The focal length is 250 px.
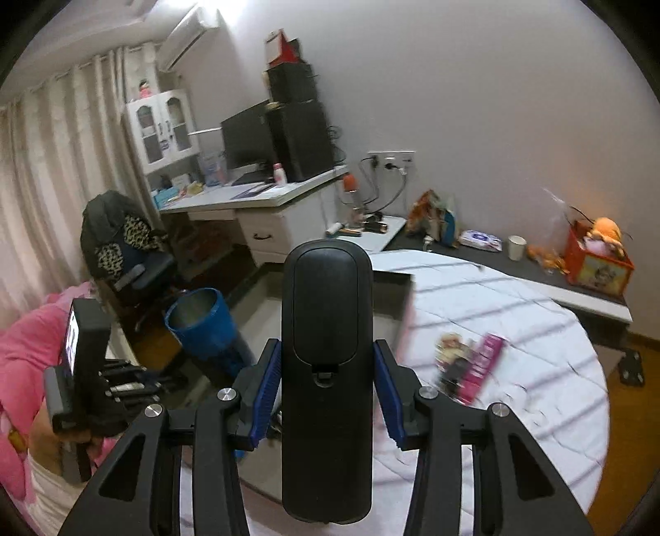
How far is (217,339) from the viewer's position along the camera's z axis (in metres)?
0.221

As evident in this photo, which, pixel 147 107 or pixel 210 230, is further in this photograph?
pixel 210 230

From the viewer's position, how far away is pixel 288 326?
0.368ft

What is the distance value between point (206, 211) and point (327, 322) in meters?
1.339

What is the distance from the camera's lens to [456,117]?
0.764m

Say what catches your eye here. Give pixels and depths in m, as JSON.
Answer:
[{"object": "pink packet", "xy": [483, 367], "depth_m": 0.220}, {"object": "upright black remote", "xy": [328, 371], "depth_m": 0.106}]

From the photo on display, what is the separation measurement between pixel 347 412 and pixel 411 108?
114.5 centimetres

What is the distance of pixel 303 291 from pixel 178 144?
223.2cm

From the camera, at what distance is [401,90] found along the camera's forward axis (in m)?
0.819

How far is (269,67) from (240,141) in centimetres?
54.8

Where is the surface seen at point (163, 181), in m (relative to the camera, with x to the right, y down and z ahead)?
(-1.341, -0.830, 1.689)

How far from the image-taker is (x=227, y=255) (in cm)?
232.0

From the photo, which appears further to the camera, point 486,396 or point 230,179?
point 230,179

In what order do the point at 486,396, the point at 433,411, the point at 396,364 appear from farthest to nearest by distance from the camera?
the point at 486,396
the point at 396,364
the point at 433,411

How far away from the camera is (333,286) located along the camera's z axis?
0.116 meters

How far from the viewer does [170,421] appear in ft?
0.210

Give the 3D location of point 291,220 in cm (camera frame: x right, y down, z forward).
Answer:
(-13.3, -24.4, 100.2)

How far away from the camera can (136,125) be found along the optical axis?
126.2 cm
